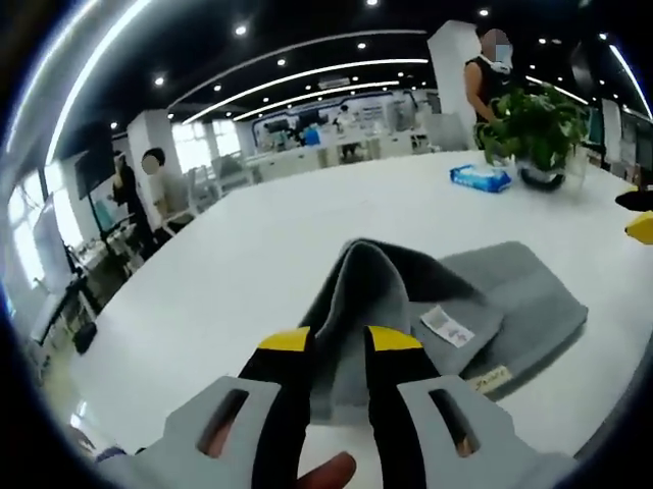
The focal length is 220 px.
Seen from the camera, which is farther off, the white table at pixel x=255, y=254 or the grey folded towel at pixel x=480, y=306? The white table.
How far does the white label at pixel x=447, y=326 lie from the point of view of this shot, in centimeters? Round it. About 16 centimeters.
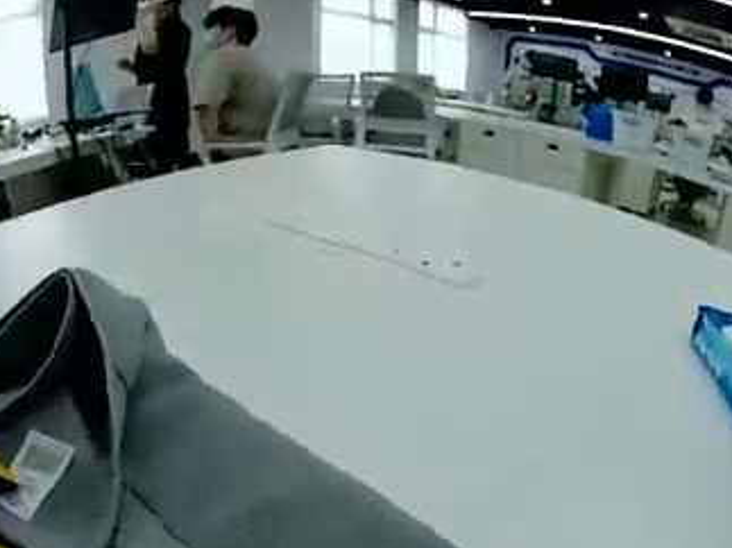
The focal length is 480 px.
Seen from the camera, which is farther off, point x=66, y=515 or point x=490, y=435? Point x=490, y=435.
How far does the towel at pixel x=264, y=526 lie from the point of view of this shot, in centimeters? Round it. About 17 centimeters.
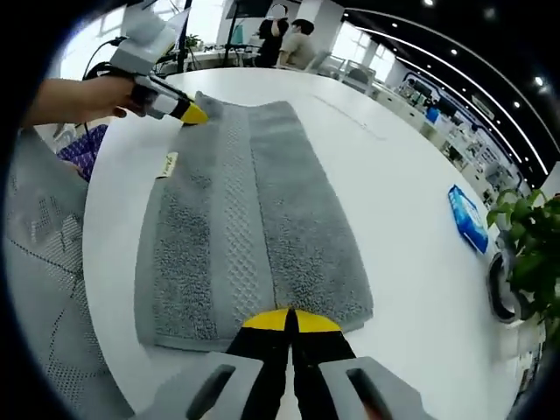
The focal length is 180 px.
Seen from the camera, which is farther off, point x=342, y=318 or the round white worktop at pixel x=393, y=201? The round white worktop at pixel x=393, y=201.
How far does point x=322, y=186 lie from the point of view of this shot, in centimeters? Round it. About 18 centimeters.
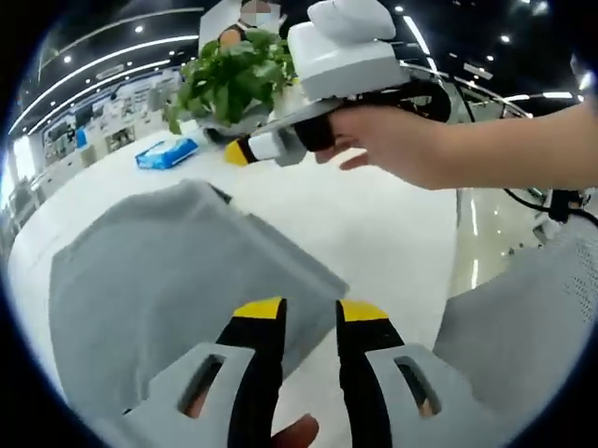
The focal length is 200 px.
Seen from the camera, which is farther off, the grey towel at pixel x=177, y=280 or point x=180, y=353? The grey towel at pixel x=177, y=280.
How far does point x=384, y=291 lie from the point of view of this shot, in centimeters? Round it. About 17 centimeters.
